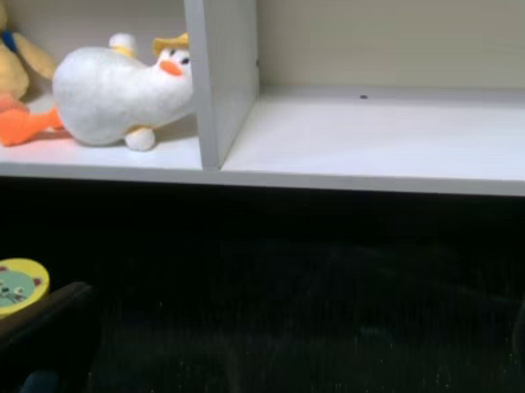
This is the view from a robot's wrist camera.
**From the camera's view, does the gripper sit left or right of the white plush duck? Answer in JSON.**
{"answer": "right"}

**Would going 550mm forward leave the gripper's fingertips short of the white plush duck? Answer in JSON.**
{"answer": false}

